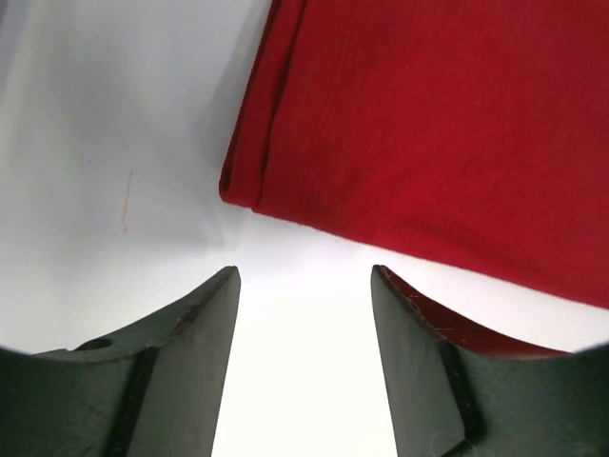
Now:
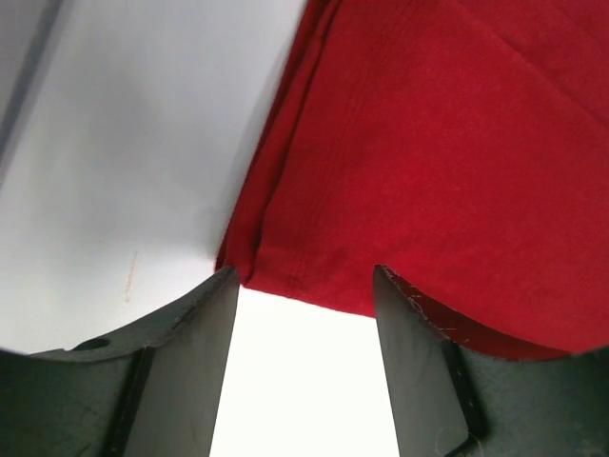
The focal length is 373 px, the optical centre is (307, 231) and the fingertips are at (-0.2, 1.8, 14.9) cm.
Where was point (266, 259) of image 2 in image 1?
[276, 179]
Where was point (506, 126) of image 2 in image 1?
[532, 25]
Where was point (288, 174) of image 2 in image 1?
[294, 80]
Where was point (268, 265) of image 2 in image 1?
[278, 186]
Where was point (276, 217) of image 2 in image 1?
[283, 133]
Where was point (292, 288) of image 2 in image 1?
[305, 212]
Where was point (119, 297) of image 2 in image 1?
[116, 227]
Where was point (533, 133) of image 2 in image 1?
[562, 35]
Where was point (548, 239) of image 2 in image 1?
[579, 164]
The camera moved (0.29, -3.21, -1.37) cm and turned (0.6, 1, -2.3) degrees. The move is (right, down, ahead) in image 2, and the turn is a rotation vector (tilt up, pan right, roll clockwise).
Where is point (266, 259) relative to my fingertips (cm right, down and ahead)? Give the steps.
In image 1: (276, 179)
Lens distortion: small
With the camera's turn undone = (276, 179) rotated by (-0.6, -1, 2.3) degrees = (272, 182)
Parallax in y = 182 - 259 = -77 px
Pixels from centre = 182 - 231 = -49 px
Depth = (focal length * move down - pixels from centre * move ahead) / parallax = (373 * (-3.21) - (-49) * (-1.37)) / (-77) = (-1197.33 - 67.13) / (-77) = -1264.46 / (-77) = 16.4 cm
Right of the camera = (x - centre x) * depth / focal length = (266 - 307) * 16.4 / 373 = -1.8 cm
Down from the camera = (y - centre y) * depth / focal length = (259 - 231) * 16.4 / 373 = 1.2 cm
From the fingertips = (right, down, depth) - fingertips = (-1.8, 1.2, 16.4) - (-0.2, 1.8, 14.9) = (-1.6, -0.6, 1.5) cm
Is that point where the fingertips would close? maybe
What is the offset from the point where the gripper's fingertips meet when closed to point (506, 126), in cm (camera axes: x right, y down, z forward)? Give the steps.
In image 1: (532, 25)
Lens distortion: small
With the camera's turn undone = (532, 25) rotated by (-0.6, -1, 2.3) degrees = (530, 41)
Parallax in y = 41 - 126 = -85 px
Pixels from centre = 41 - 231 = -190 px
Depth = (focal length * move down - pixels from centre * move ahead) / parallax = (373 * (-3.21) - (-190) * (-1.37)) / (-85) = (-1197.33 - 260.3) / (-85) = -1457.63 / (-85) = 17.1 cm
Right of the camera = (x - centre x) * depth / focal length = (506 - 307) * 17.1 / 373 = 9.1 cm
Down from the camera = (y - centre y) * depth / focal length = (126 - 231) * 17.1 / 373 = -4.8 cm
From the fingertips = (right, down, depth) - fingertips = (9.1, -4.8, 17.1) - (-0.2, 1.8, 14.9) = (9.3, -6.6, 2.2) cm
Is that point where the fingertips would close? no
